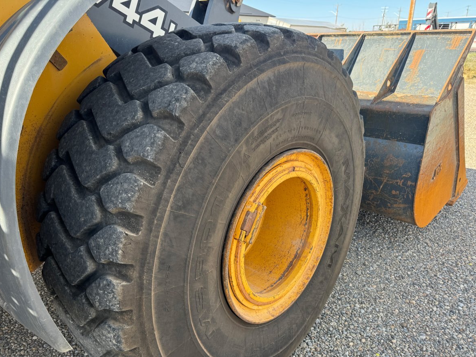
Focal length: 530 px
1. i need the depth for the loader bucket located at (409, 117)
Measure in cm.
345 cm
